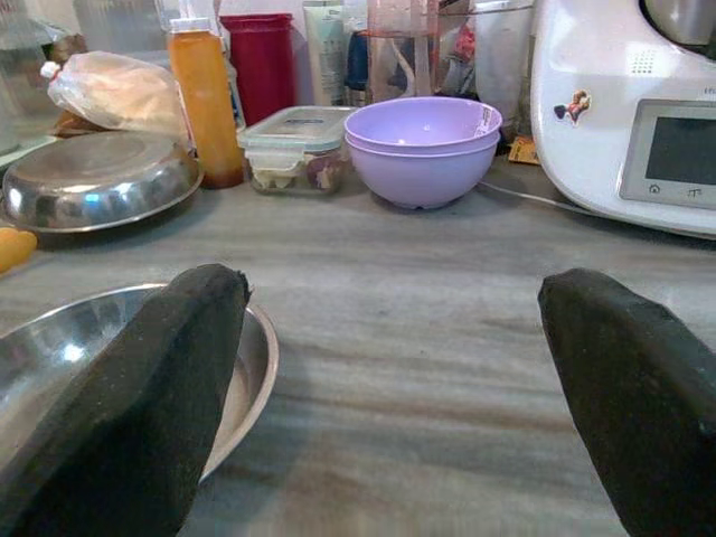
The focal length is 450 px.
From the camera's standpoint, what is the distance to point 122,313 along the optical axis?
0.25 m

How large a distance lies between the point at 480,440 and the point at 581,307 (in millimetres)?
132

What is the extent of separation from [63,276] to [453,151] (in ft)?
1.02

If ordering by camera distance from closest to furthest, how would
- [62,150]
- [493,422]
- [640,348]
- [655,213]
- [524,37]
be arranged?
[640,348] < [493,422] < [655,213] < [62,150] < [524,37]

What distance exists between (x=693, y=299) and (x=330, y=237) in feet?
0.83

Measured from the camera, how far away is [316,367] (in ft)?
0.79

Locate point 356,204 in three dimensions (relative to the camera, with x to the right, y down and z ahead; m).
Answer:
(0.000, -0.054, 0.432)

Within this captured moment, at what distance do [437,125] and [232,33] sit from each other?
0.33 meters

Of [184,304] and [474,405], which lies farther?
[474,405]

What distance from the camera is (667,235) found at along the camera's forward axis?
1.134 feet

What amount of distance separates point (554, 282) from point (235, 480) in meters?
0.15

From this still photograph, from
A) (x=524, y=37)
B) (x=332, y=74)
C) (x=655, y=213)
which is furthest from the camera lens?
(x=332, y=74)

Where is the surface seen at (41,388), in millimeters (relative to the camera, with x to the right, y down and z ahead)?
(-155, 63, 225)

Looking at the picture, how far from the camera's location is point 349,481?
18.2 centimetres

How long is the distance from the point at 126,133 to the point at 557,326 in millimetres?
478

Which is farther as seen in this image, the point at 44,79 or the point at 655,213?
the point at 44,79

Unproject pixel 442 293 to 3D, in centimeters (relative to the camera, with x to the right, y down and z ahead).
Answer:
(5.6, 2.1, 29.5)

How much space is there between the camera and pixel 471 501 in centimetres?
17.2

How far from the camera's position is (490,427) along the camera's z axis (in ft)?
0.66

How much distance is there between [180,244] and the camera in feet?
1.24

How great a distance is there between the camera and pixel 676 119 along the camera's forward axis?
1.090 feet

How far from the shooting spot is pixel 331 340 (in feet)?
0.85

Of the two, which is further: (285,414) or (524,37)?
(524,37)
